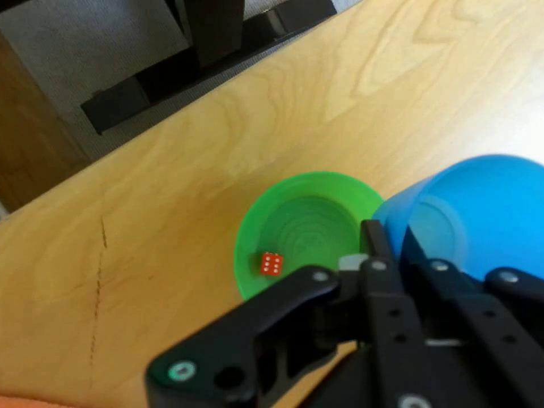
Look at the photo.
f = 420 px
Q1. Is the spot at pixel x=188, y=272 at a shallower depth than the spot at pixel x=230, y=51?
A1. Yep

Q2. Distance from camera to the spot at pixel x=540, y=79: does it exceed 33 in?
A2. Nope

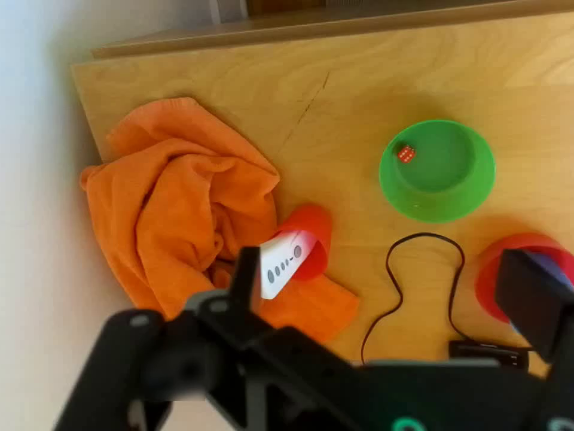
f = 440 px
Q3. Is the spot at pixel x=558, y=295 at a shallower depth than the spot at pixel x=439, y=120?
A3. Yep

Q4. Distance from camera to the spot at pixel x=130, y=143: does it exceed 10 in?
A4. Yep

